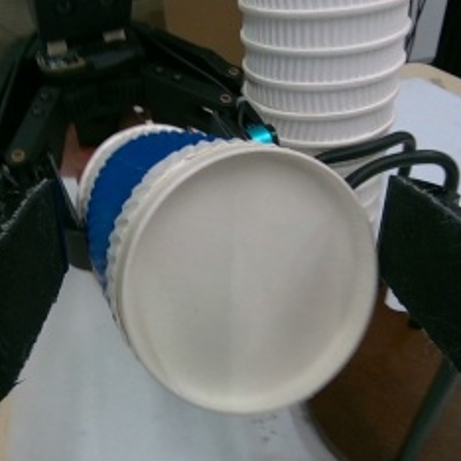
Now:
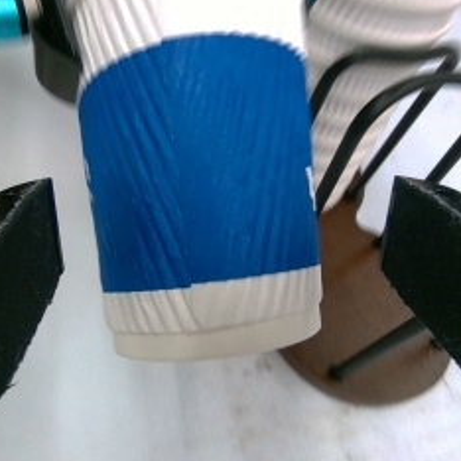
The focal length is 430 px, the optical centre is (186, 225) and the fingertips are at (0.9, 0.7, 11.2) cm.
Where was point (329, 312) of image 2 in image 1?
[381, 403]
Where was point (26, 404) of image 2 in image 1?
out of view
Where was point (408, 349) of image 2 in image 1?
out of view
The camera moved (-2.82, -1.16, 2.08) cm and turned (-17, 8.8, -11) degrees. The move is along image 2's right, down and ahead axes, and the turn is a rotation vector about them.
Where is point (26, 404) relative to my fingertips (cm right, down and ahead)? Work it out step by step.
In image 1: out of view, so can't triangulate
Depth ≈ 20.1 cm
Right of the camera = (x − centre x) × depth ÷ focal length = (26 − 186) × 20.1 ÷ 430 = -7.5 cm
Down from the camera = (y − centre y) × depth ÷ focal length = (404 − 225) × 20.1 ÷ 430 = 8.4 cm
Offset = (right, down, depth) − fingertips = (-7.5, 8.4, 20.1) − (0.9, 0.7, 11.2) = (-8.4, 7.7, 8.9) cm
Would closing now pinch that exact spot? no
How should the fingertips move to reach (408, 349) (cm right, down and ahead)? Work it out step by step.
In image 1: out of view, so can't triangulate
Depth ≈ 22.8 cm
Right of the camera = (x − centre x) × depth ÷ focal length = (408 − 186) × 22.8 ÷ 430 = 11.8 cm
Down from the camera = (y − centre y) × depth ÷ focal length = (349 − 225) × 22.8 ÷ 430 = 6.6 cm
Offset = (right, down, depth) − fingertips = (11.8, 6.6, 22.8) − (0.9, 0.7, 11.2) = (10.9, 5.9, 11.6) cm
Would closing now pinch that exact spot? no
